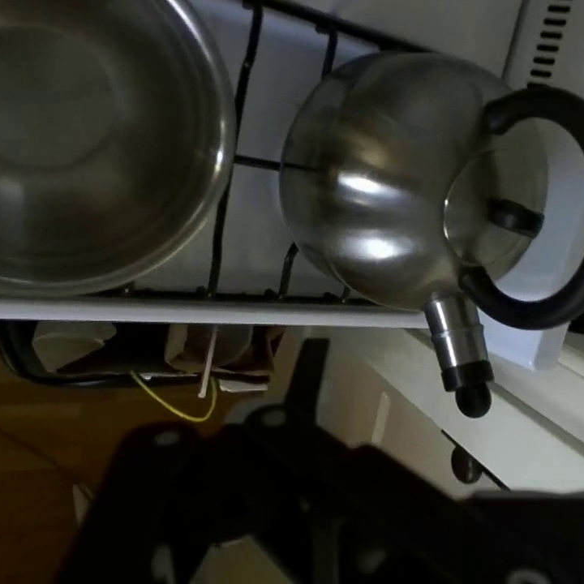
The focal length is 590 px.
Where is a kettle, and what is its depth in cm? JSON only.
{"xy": [413, 185], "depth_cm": 37.0}
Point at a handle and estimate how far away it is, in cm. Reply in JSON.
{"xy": [550, 104], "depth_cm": 32.8}
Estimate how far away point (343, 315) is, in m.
0.54
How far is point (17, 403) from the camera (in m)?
1.31
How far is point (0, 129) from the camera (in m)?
0.34
